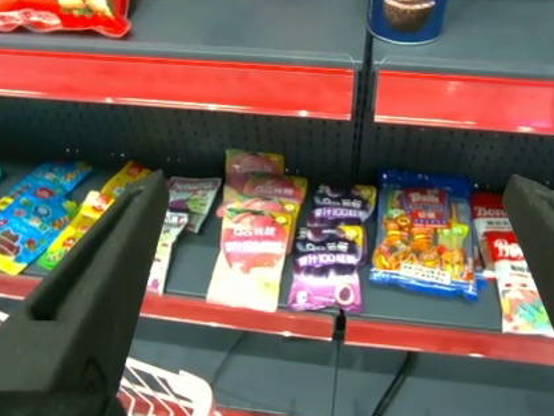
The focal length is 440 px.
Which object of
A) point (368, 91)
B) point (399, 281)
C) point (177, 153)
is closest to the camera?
point (368, 91)

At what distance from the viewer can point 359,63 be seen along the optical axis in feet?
1.104

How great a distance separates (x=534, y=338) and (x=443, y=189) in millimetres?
273

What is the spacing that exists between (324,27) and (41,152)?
0.738m

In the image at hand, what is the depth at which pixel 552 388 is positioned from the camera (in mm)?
907

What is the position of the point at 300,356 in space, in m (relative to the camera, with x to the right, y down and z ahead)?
(0.056, 0.333, 0.960)

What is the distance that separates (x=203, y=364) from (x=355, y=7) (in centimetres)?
80.1

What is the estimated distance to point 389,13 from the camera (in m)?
0.349

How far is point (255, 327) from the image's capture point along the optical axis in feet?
2.159

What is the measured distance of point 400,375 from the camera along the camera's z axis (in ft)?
3.054

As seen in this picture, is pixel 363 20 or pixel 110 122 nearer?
pixel 363 20

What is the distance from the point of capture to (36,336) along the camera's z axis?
0.249 ft

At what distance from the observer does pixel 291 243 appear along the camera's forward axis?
714 mm

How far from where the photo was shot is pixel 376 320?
0.624 metres

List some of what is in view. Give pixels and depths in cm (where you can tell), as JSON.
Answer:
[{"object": "cart", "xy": [154, 386]}, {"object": "sachets", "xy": [328, 249], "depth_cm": 69.6}]

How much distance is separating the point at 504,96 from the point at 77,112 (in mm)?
732

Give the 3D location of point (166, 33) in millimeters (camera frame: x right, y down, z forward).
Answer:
(-95, -151, 382)

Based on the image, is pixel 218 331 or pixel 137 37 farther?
pixel 218 331
